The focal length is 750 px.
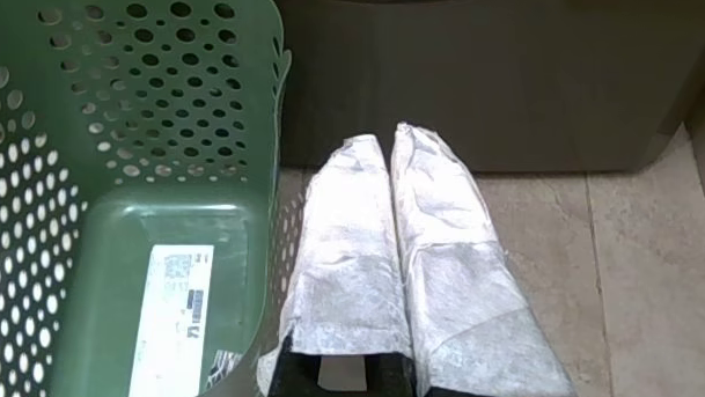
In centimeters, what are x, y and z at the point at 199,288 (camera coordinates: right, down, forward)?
(-16.6, 9.6, 81.0)

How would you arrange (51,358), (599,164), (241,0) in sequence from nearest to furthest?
(241,0) → (51,358) → (599,164)

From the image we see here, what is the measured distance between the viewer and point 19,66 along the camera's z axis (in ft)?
2.206

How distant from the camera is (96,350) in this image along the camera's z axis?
77.1 centimetres

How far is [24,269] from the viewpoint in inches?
27.67

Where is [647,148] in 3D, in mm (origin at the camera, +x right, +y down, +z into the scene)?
(322, -56, 828)

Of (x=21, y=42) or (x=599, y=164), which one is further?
(x=599, y=164)

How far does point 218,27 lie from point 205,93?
89 mm

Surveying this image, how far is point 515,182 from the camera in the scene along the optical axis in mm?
879

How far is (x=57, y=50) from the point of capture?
2.239ft

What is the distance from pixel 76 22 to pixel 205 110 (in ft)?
0.504

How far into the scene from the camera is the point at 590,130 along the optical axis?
796 millimetres

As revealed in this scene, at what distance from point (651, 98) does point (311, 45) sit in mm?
343

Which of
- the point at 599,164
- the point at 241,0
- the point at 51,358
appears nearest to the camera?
the point at 241,0

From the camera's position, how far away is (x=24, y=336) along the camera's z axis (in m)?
0.701

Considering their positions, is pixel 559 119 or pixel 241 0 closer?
pixel 241 0

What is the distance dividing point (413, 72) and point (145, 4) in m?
0.257

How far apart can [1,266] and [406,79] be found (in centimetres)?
41.4

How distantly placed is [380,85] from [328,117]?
0.078 m

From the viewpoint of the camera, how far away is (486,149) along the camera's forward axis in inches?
32.68

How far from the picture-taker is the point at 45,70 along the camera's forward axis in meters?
0.693

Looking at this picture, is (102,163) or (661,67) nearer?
(661,67)

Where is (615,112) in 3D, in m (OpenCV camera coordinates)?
(0.268, -0.089, 0.773)
